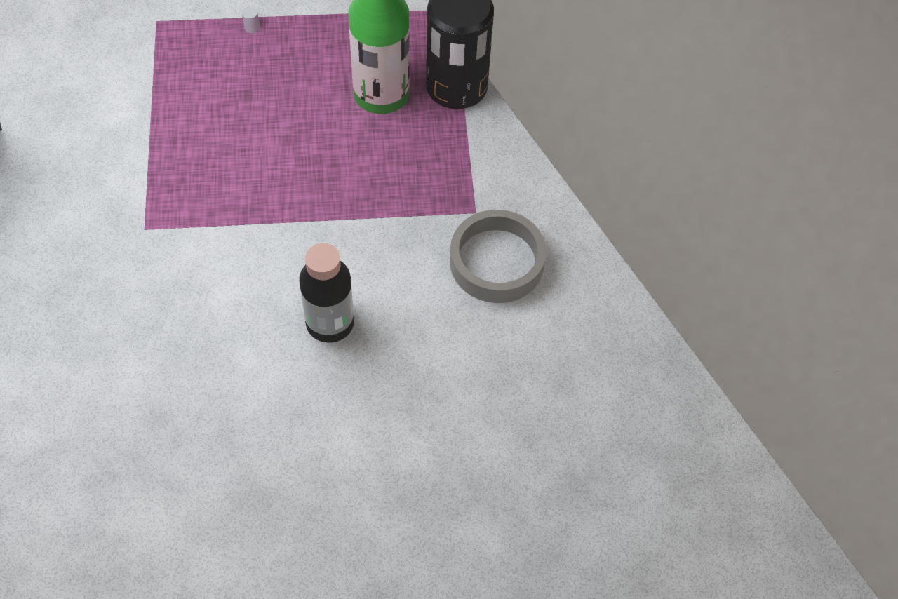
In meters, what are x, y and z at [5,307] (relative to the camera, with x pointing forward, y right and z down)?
(1.145, -0.419, 0.008)

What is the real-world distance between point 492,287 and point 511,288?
19 mm

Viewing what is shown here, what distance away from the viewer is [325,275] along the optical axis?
41.27 inches

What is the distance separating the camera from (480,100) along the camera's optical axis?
1.28m

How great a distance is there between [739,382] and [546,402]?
0.81 m

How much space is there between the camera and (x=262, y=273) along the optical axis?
117.3cm

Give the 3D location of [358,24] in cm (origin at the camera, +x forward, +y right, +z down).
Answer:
(117.5, -8.8, -26.7)

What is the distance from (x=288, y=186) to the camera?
1225 millimetres

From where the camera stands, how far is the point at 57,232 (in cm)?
119.0

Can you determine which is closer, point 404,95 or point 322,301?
point 322,301

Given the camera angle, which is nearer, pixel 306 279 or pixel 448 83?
pixel 306 279

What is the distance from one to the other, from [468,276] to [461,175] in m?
0.14

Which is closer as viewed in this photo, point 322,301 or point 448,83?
point 322,301

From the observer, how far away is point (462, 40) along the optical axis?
1.19 m

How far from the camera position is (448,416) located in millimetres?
1100

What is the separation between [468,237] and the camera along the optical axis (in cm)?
119.4

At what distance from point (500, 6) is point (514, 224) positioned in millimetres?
1129
